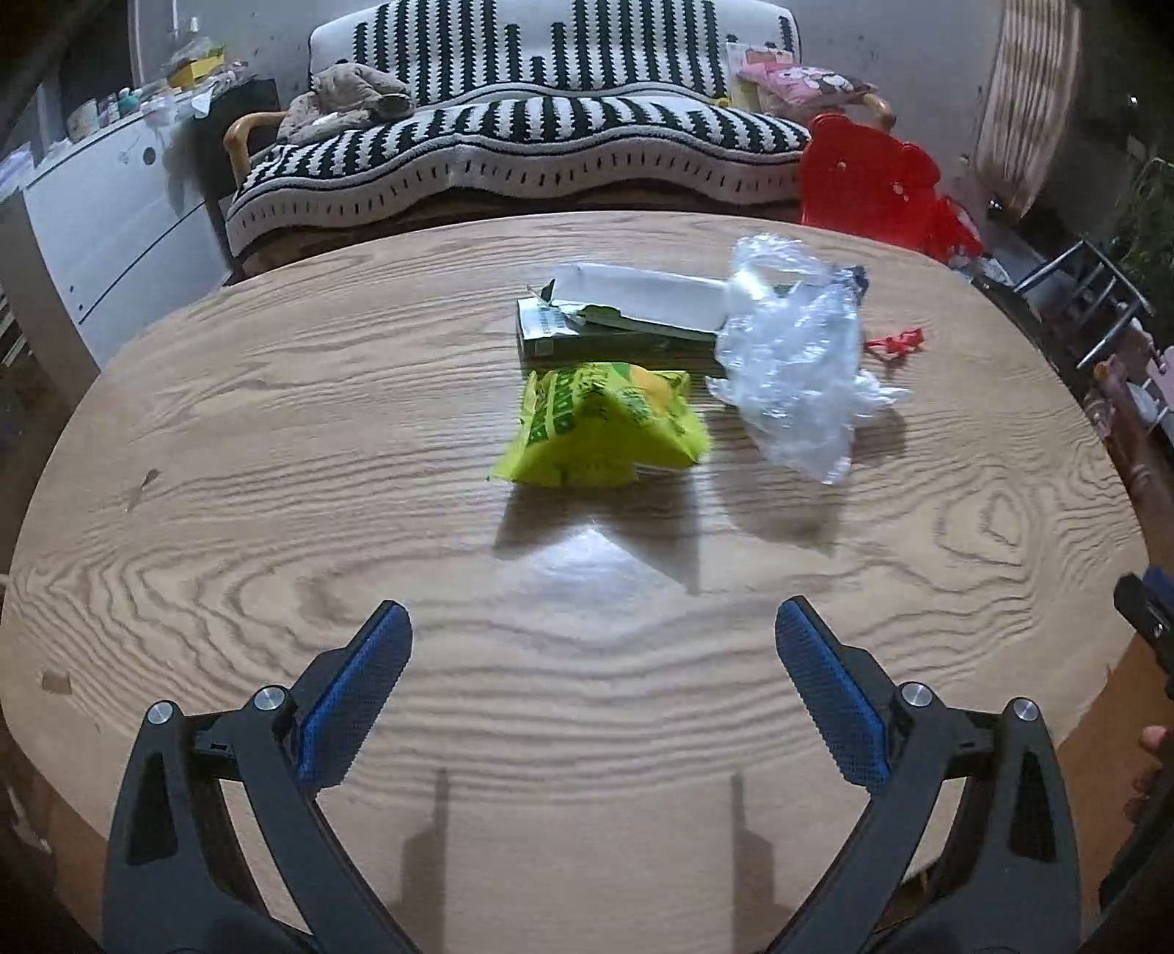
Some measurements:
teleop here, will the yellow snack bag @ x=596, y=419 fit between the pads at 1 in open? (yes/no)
no
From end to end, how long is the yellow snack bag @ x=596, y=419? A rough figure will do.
The estimated length of the yellow snack bag @ x=596, y=419 is 3 in.
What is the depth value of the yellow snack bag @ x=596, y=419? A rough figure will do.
The yellow snack bag @ x=596, y=419 sits 7 in from the camera.
